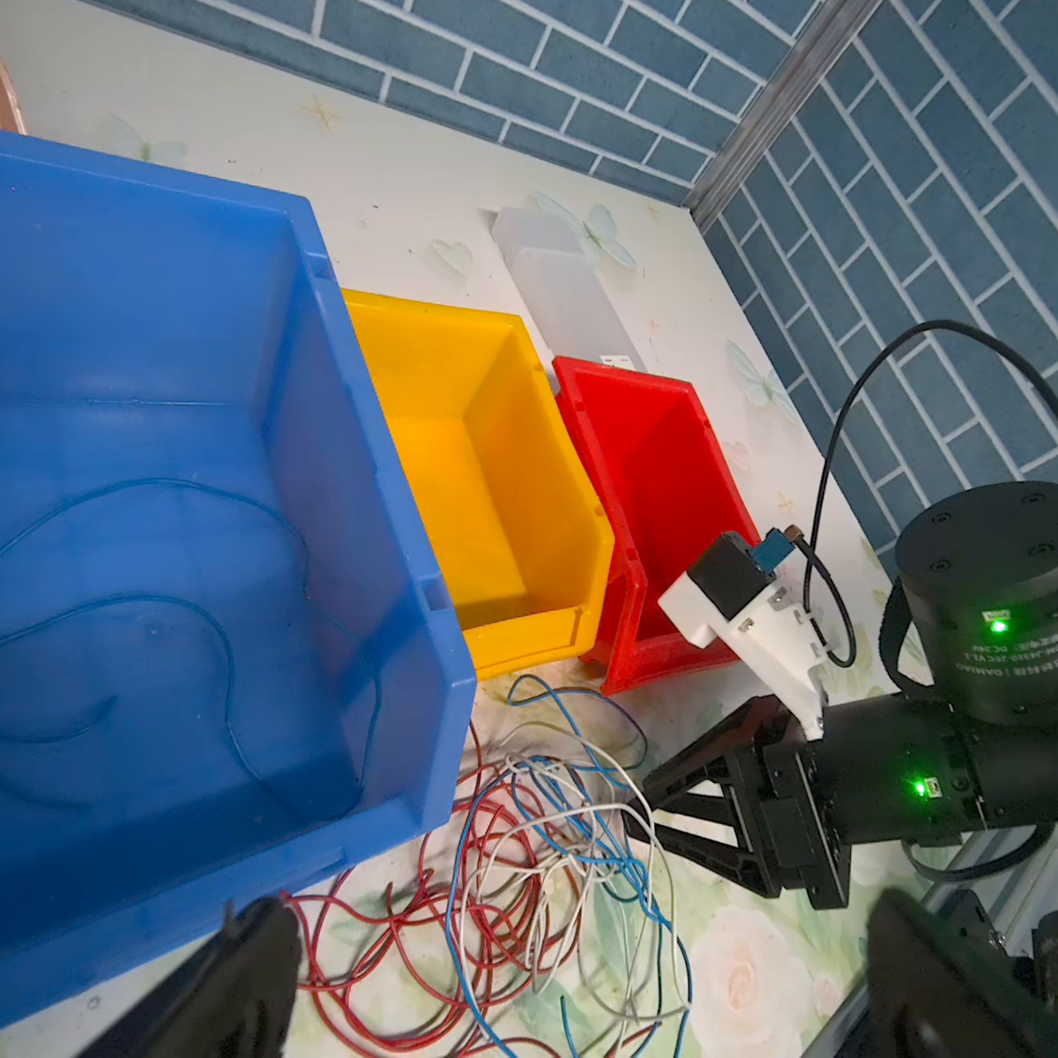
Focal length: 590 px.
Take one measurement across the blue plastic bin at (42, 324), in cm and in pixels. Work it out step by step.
True size ~ 24.0 cm
Opposite edges: (112, 158), (112, 974)
Size in pixels = 974 - 158 = 816 px
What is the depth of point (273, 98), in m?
0.421
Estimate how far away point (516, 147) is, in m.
0.605
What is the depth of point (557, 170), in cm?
59.5
